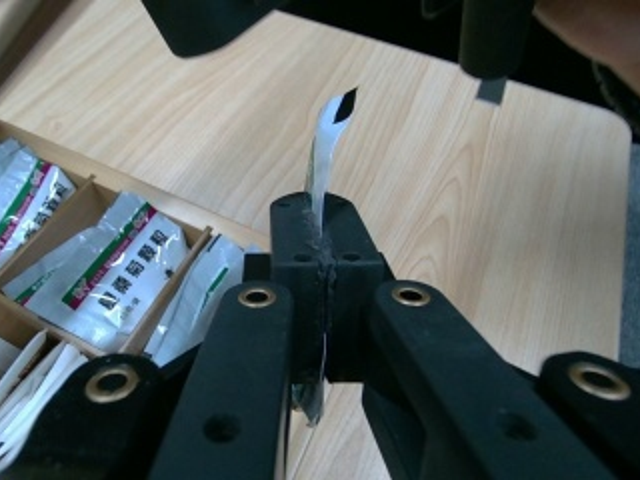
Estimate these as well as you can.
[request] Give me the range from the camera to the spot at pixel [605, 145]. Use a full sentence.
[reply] From the viewpoint of this photo, the spot at pixel [605, 145] is 0.373 m away.
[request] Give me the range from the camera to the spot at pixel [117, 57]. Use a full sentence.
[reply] From the viewpoint of this photo, the spot at pixel [117, 57] is 0.377 m away.
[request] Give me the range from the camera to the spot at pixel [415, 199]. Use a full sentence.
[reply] From the viewpoint of this photo, the spot at pixel [415, 199] is 0.321 m away.
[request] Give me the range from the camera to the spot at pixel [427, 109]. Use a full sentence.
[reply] From the viewpoint of this photo, the spot at pixel [427, 109] is 0.375 m away.
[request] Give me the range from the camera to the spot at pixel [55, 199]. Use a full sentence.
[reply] From the viewpoint of this photo, the spot at pixel [55, 199] is 0.206 m away.
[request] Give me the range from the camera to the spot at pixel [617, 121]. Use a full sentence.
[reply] From the viewpoint of this photo, the spot at pixel [617, 121] is 0.392 m away.
